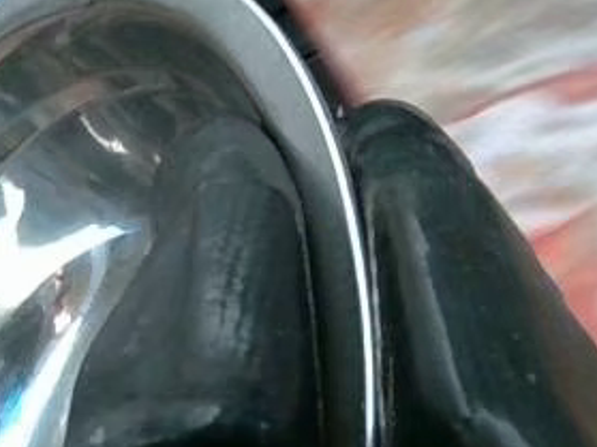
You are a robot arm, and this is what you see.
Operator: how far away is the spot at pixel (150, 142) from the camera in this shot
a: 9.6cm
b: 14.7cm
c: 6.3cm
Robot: b
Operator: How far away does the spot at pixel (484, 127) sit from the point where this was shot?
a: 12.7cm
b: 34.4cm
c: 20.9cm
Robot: b
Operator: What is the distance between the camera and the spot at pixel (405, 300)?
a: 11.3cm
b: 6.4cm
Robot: b
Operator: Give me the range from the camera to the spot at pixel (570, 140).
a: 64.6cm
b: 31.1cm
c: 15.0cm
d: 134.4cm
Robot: b
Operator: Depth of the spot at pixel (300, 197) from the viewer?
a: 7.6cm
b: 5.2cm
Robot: a
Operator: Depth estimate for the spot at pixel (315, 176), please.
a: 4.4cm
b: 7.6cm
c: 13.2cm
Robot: b
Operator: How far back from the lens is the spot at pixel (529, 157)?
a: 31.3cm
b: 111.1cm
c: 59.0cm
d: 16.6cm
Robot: a
